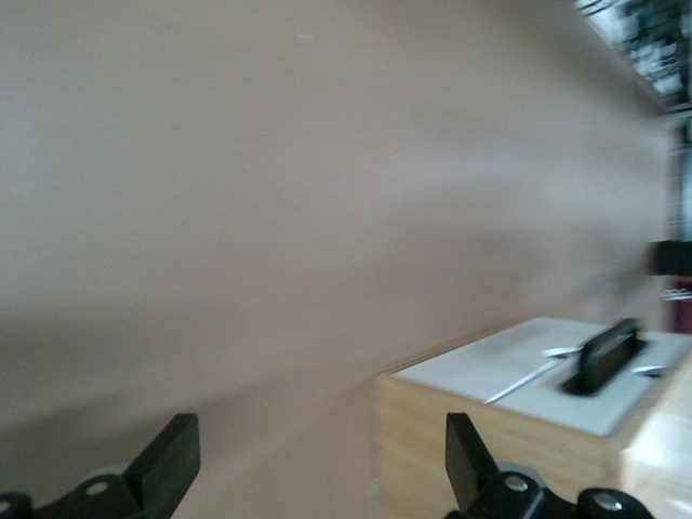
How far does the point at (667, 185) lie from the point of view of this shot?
132.8 centimeters
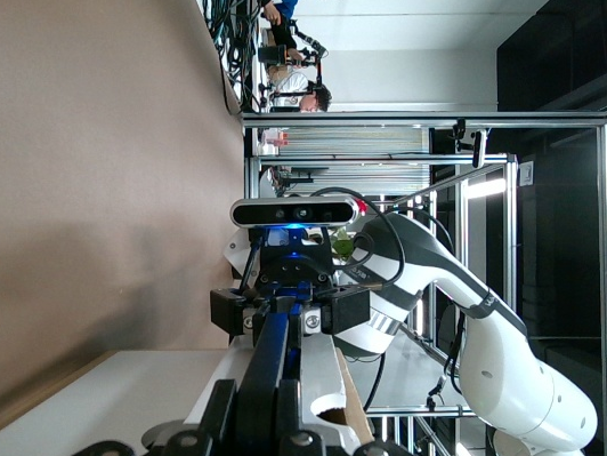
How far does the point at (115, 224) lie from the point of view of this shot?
43.4 centimeters
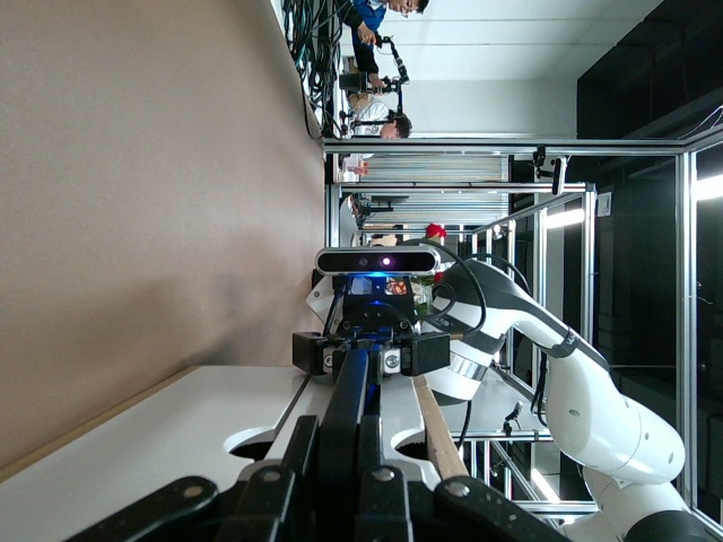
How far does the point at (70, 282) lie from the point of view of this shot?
25.7 centimeters
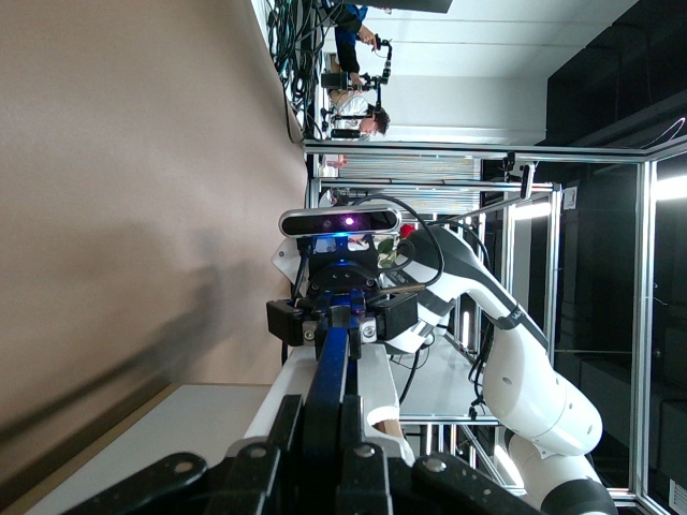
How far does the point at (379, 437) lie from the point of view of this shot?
15.4 centimeters
